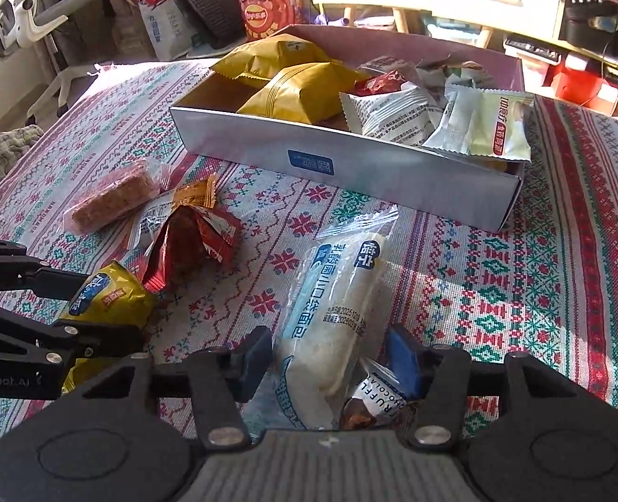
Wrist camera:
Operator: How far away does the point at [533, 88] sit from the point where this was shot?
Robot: approximately 84.3cm
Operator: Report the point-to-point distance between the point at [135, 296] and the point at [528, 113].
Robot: approximately 25.2cm
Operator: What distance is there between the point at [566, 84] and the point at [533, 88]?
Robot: approximately 11.7cm
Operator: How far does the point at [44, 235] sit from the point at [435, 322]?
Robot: approximately 31.6cm
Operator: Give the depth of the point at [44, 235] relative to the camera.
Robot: approximately 24.9cm
